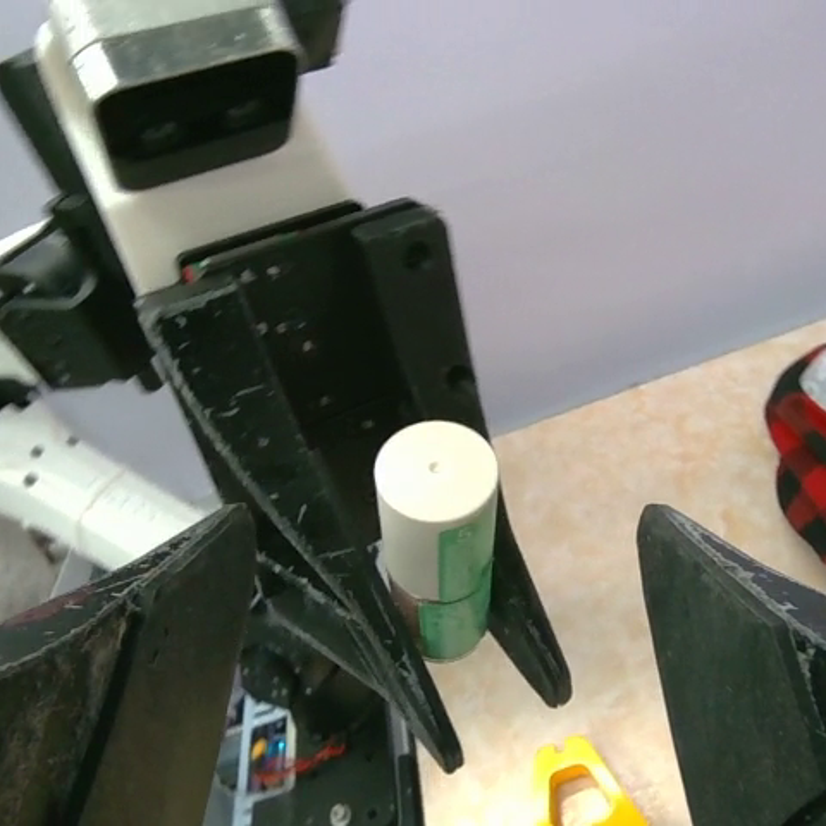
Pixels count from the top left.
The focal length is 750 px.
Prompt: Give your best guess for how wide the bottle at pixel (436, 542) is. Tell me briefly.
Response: That'd be about 22 mm.

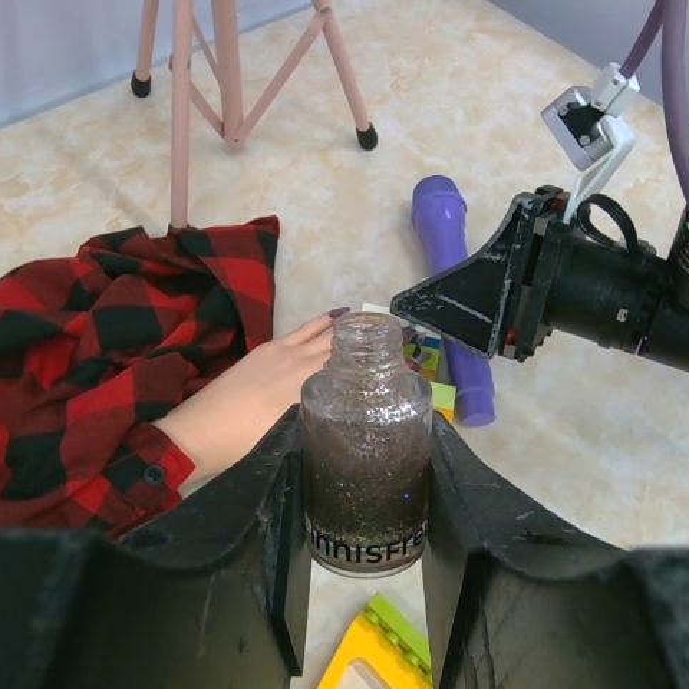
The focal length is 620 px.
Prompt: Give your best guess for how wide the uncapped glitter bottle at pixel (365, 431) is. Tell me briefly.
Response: That'd be about 23 mm.

